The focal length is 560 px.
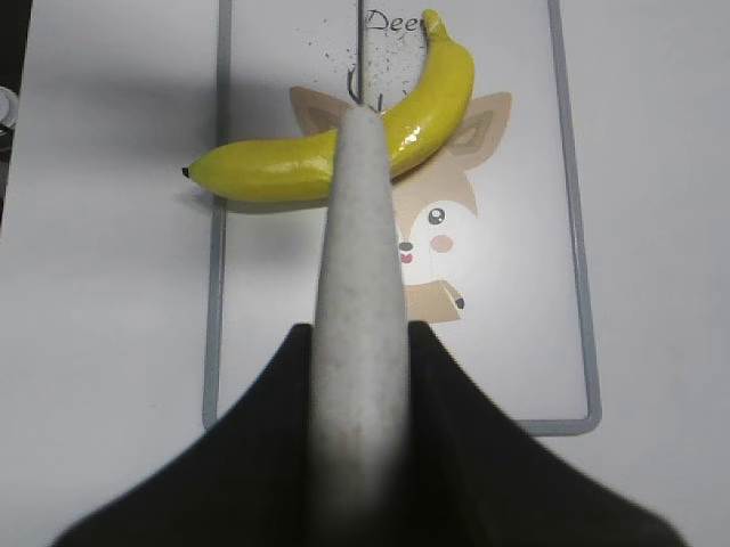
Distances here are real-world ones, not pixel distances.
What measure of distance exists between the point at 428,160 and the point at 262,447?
28.7 centimetres

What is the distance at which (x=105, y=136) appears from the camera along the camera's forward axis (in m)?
0.34

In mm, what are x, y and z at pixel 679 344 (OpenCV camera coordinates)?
(183, 54, 331)

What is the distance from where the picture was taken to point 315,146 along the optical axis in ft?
1.02

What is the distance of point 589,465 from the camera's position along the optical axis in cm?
31.6

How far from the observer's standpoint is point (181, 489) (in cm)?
6.4

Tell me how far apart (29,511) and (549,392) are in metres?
0.29

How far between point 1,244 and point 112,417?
0.392 ft

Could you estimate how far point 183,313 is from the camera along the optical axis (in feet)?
1.05

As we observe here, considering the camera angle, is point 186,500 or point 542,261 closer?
point 186,500

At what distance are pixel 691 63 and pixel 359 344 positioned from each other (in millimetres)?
372

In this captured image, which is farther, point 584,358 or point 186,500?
point 584,358

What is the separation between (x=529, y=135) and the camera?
0.35 metres

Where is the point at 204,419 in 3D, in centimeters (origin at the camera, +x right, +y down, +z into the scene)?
(-8.9, 9.1, 30.6)

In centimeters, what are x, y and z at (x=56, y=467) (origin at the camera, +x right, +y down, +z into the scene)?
(-16.5, 11.5, 30.0)

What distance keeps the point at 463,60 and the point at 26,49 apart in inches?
10.64

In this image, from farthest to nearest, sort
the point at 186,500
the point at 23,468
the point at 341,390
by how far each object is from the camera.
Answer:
the point at 23,468 → the point at 341,390 → the point at 186,500

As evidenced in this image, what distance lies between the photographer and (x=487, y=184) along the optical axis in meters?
0.34

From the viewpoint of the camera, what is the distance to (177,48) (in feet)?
1.16

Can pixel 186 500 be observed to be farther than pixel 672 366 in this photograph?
No

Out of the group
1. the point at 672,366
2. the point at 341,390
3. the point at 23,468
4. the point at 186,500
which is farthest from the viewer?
the point at 672,366

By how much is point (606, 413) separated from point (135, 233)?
0.29 m

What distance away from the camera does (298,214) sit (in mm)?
333
